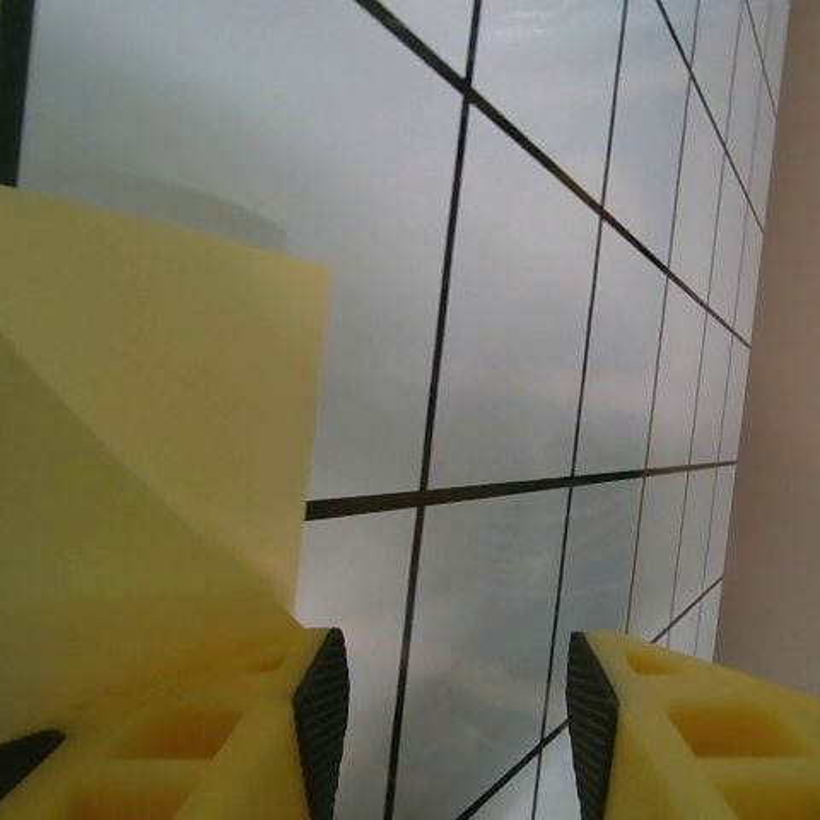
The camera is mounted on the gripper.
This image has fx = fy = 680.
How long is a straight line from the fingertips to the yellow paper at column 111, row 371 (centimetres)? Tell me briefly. Approximately 5.9 centimetres.
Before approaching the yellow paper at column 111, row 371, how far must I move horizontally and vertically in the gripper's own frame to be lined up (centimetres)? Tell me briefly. Move 4.3 centimetres to the left and 4.0 centimetres up.
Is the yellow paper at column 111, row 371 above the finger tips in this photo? Yes.
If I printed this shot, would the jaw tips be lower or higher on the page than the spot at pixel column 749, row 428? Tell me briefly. The jaw tips are lower in the shot.
